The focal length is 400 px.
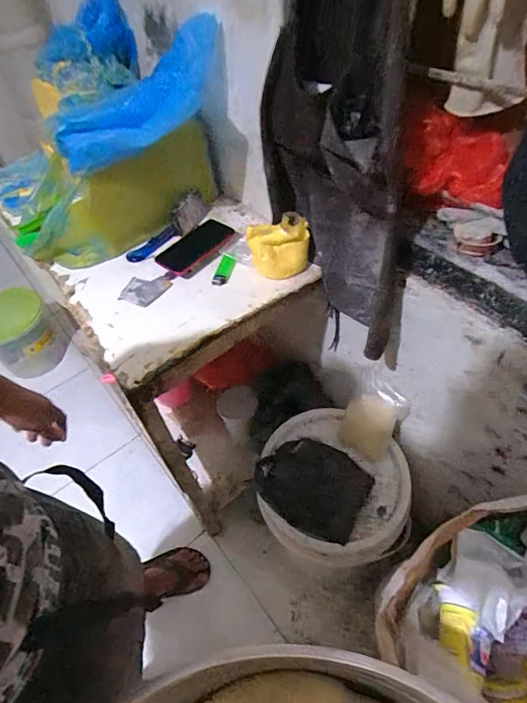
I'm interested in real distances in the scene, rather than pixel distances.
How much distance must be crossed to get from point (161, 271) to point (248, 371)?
1.310ft

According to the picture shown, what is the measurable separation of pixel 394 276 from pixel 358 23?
13.52 inches

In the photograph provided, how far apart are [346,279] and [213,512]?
0.77 m

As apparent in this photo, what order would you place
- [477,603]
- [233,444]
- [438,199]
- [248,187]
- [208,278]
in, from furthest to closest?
1. [233,444]
2. [248,187]
3. [208,278]
4. [438,199]
5. [477,603]

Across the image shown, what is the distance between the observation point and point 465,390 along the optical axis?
2.109ft

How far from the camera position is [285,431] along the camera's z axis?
2.968 feet

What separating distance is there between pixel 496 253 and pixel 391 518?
20.29 inches

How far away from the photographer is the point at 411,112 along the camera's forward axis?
0.57 meters

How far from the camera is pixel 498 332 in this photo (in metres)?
0.55

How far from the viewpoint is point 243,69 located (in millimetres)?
633

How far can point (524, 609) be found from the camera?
456 mm

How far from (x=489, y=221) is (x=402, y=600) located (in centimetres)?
50.0

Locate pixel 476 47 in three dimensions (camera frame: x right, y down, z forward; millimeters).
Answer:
(225, -320, 426)

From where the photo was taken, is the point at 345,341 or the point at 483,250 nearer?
the point at 483,250

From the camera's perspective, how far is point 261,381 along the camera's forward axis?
1.05 m

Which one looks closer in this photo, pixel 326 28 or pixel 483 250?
pixel 326 28

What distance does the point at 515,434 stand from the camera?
61.0 centimetres

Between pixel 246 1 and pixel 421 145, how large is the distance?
315mm

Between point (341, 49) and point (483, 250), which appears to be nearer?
point (341, 49)

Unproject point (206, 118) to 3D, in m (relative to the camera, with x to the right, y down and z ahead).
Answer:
(-0.115, -0.467, 0.809)

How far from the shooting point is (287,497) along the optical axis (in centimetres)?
80.2

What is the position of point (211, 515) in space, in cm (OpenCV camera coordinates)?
(-14.7, 46.0, 113.2)

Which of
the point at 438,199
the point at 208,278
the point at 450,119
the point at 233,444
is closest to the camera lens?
the point at 450,119
